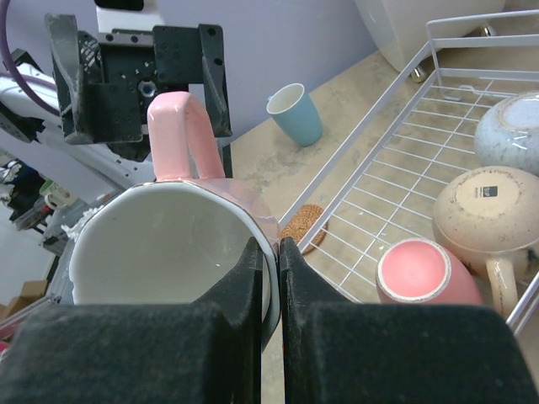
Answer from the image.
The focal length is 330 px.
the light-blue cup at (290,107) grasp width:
7.6 centimetres
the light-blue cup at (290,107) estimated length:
12.4 centimetres
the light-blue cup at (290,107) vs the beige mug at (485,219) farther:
the light-blue cup
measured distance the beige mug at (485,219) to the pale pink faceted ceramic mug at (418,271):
7.3 centimetres
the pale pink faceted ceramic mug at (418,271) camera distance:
25.6 centimetres
